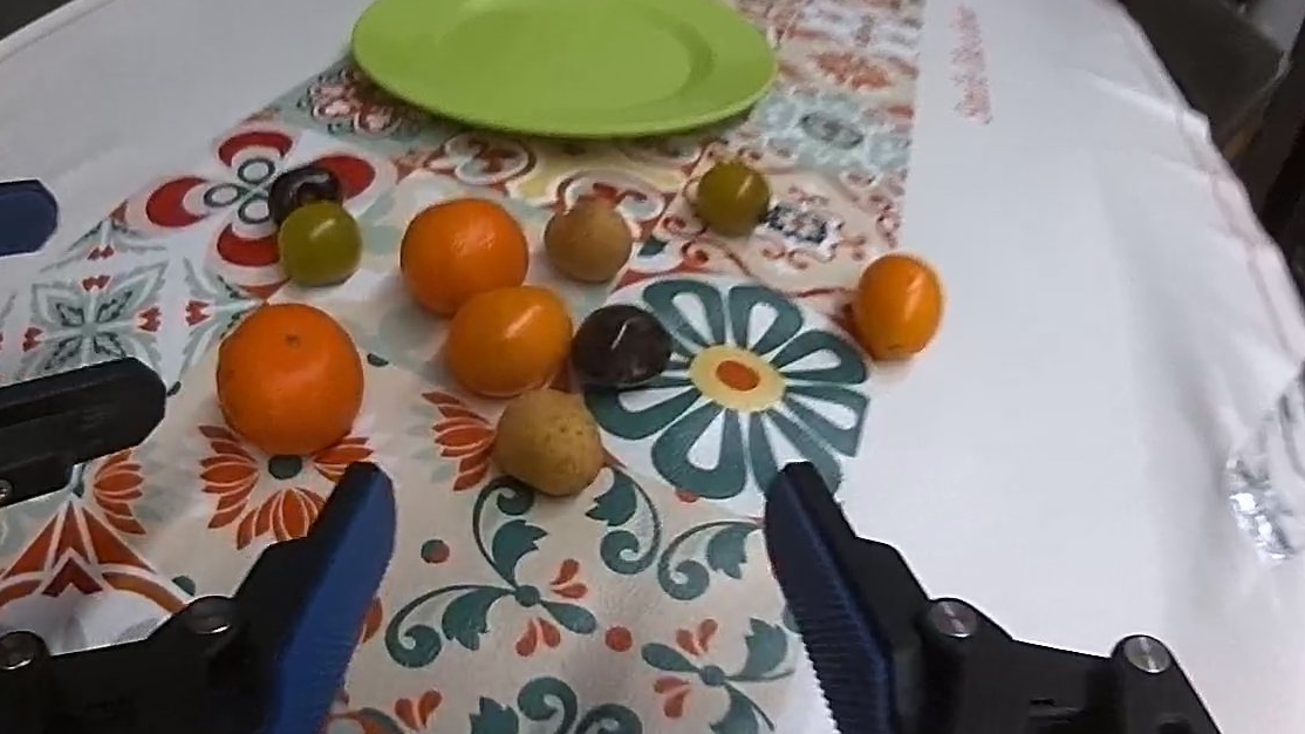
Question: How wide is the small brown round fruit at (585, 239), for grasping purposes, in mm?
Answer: around 28 millimetres

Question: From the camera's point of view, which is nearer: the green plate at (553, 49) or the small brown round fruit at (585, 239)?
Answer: the small brown round fruit

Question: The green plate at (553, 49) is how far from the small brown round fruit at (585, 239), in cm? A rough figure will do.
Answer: around 18 centimetres

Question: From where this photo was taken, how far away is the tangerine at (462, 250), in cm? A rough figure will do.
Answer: around 21 centimetres

